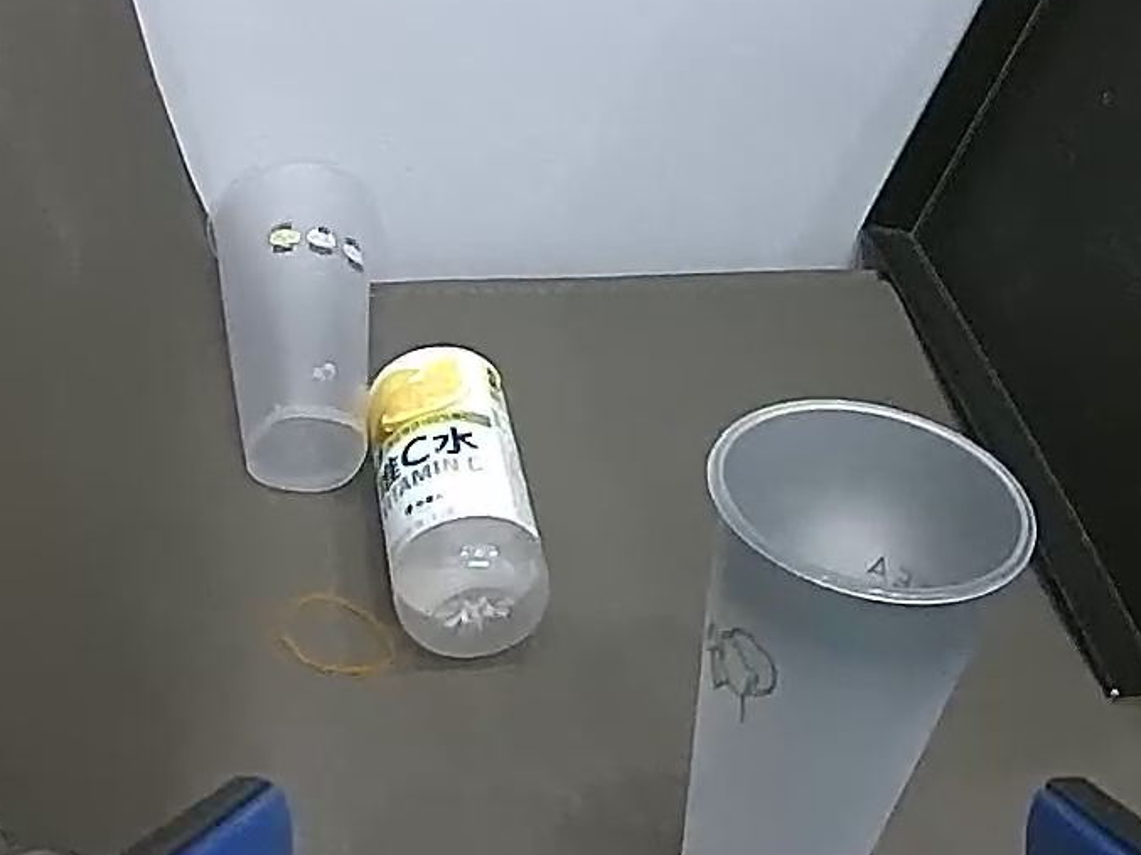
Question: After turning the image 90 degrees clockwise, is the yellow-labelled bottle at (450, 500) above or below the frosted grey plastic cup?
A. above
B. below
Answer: A. above

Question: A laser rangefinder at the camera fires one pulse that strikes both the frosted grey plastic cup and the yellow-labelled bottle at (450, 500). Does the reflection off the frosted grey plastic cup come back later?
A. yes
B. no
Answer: B. no

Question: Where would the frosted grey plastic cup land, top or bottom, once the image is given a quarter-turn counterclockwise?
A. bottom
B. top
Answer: B. top

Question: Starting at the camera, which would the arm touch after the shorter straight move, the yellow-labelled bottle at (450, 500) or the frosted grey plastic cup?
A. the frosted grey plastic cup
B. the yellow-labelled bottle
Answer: A. the frosted grey plastic cup

